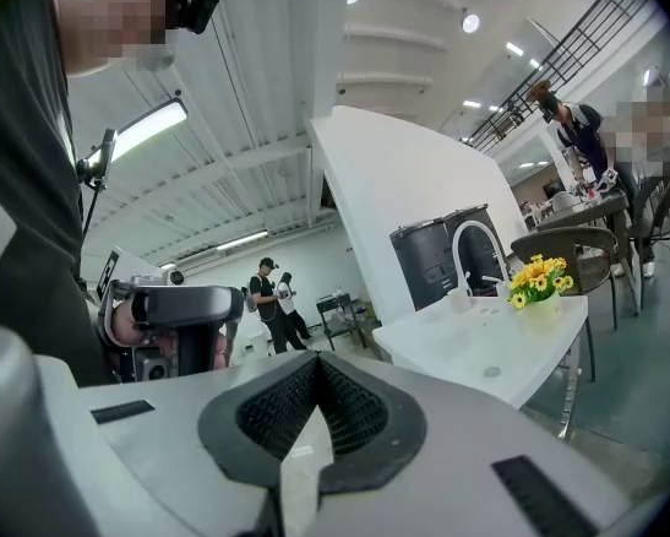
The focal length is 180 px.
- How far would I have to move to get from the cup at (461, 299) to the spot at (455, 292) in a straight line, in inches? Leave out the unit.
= 1.7
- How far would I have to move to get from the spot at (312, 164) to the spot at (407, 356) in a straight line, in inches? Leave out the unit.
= 98.8
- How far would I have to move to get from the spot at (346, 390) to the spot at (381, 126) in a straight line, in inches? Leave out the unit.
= 139.3
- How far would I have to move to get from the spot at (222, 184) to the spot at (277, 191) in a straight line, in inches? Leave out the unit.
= 39.4
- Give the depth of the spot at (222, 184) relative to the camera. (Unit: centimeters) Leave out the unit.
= 223.6
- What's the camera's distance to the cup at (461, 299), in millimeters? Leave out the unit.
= 735
